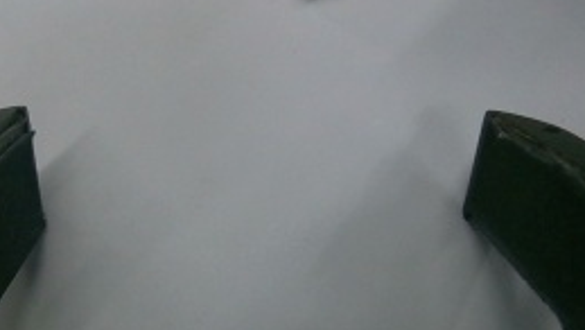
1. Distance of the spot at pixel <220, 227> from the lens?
99 mm
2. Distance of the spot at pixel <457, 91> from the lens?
120 mm
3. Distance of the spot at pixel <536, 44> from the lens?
129 mm
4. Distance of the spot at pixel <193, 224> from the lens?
98 mm
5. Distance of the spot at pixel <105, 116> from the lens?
104 mm
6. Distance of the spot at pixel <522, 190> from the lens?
85 mm
